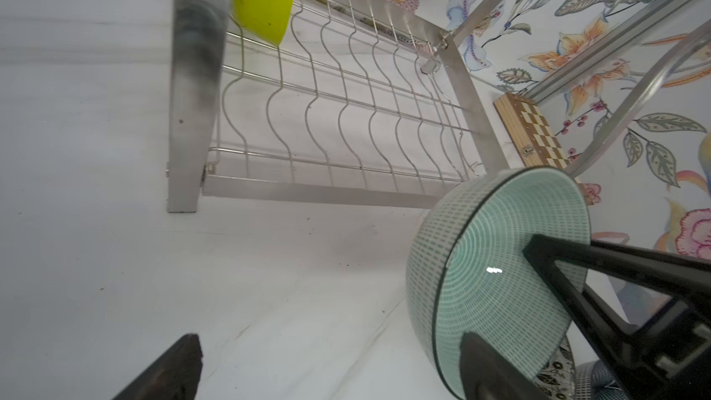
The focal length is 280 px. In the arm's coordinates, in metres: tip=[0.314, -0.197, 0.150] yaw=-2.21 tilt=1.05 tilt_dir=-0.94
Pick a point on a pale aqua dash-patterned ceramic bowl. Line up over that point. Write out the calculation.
Pale aqua dash-patterned ceramic bowl: at (476, 289)
Where the gripper would land: (239, 359)
Offset right in the image ≈ 0.120 m
Offset up in the image ≈ 0.034 m
Image right, in the arm's axes = (cos(yaw), sin(yaw)) = (cos(-2.21), sin(-2.21)) = (-0.597, -0.803)
Image up, in the arm's axes = (-sin(yaw), cos(yaw)) = (0.803, -0.597)
Move = offset right × image right + offset up × image up = 0.120 × (-0.597, -0.803) + 0.034 × (0.803, -0.597) = (-0.044, -0.117) m
Target = tip + move = (0.314, -0.197) + (-0.044, -0.117) = (0.270, -0.314) m
Length of the move = √((-0.044)² + (-0.117)²) = 0.125 m
Lined up before the move (within 0.02 m)? 0.125 ≥ 0.02, so no
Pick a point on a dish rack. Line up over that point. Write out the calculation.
Dish rack: at (331, 109)
Where the gripper would land: (239, 359)
Offset right in the image ≈ 0.072 m
Offset up in the image ≈ 0.250 m
Image right, in the arm's axes = (cos(yaw), sin(yaw)) = (cos(-2.21), sin(-2.21)) = (-0.597, -0.803)
Image up, in the arm's axes = (-sin(yaw), cos(yaw)) = (0.803, -0.597)
Move = offset right × image right + offset up × image up = 0.072 × (-0.597, -0.803) + 0.250 × (0.803, -0.597) = (0.158, -0.207) m
Target = tip + move = (0.314, -0.197) + (0.158, -0.207) = (0.472, -0.404) m
Length of the move = √(0.158² + (-0.207)²) = 0.260 m
Lined up before the move (within 0.02 m)? 0.260 ≥ 0.02, so no
